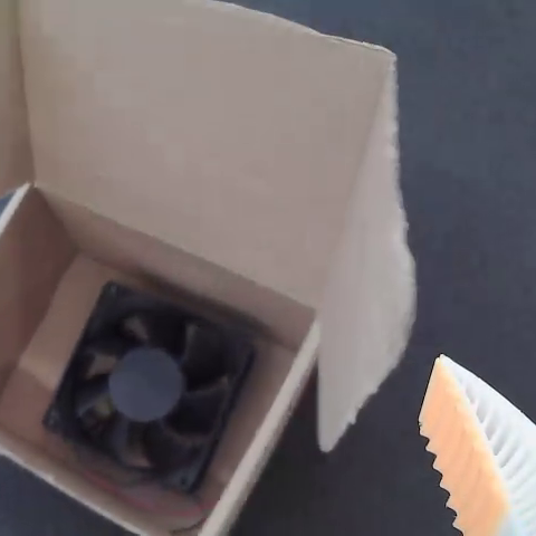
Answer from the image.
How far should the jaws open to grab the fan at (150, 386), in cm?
Looks like 9.2 cm.
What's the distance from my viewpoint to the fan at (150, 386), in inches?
13.1 in from the camera.
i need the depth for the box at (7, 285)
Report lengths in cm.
33.5 cm or so.
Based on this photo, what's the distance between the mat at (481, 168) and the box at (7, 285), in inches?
roughly 12.8 in
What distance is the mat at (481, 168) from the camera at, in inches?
15.2 in from the camera.
